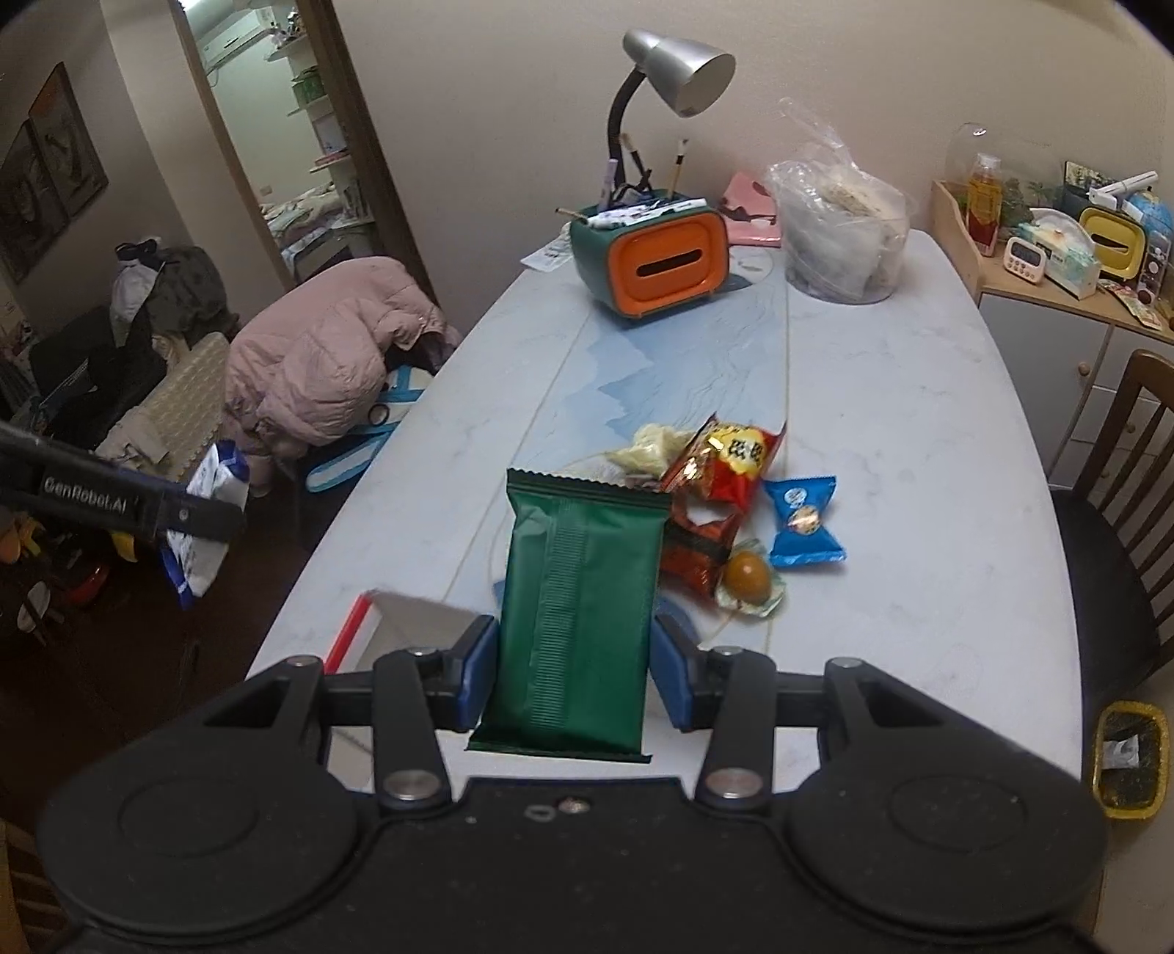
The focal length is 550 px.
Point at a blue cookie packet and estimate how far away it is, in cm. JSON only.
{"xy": [805, 541], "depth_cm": 43.4}
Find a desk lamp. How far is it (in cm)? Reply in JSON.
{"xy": [690, 74], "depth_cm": 60.2}
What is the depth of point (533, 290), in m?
0.878
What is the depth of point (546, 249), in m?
0.974
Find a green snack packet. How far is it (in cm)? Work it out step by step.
Location: (585, 544)
Edges: (558, 755), (596, 482)
Span in pixels = sqrt((596 - 558)^2 + (755 - 482)^2) = 276 px
True span ≈ 7.6 cm
Distance = focal length * true span / span in pixels = 550 * 7.6 / 276 = 15.1 cm
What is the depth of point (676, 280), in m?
0.708
